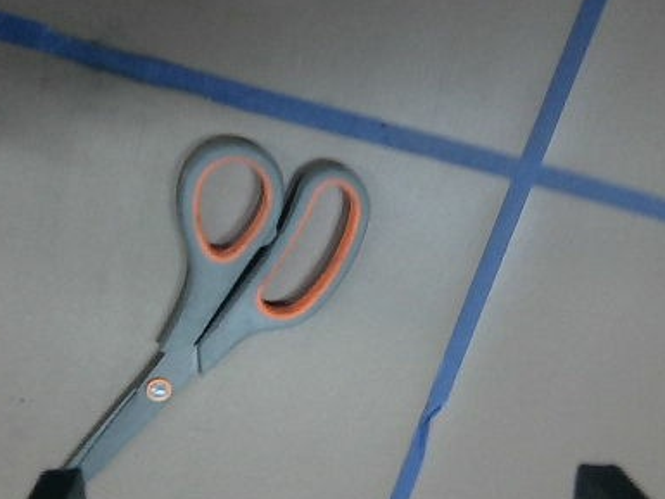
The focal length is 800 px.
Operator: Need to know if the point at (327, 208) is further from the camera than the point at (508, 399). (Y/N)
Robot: N
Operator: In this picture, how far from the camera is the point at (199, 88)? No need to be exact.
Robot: 30 centimetres
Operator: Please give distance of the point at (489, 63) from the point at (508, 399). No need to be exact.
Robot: 15 centimetres
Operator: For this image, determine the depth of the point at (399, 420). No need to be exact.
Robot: 36 centimetres
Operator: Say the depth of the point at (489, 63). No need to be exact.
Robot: 33 centimetres
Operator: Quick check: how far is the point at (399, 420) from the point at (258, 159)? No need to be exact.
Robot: 13 centimetres
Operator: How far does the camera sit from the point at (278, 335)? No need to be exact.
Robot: 33 centimetres
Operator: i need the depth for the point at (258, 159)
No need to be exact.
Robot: 31 centimetres
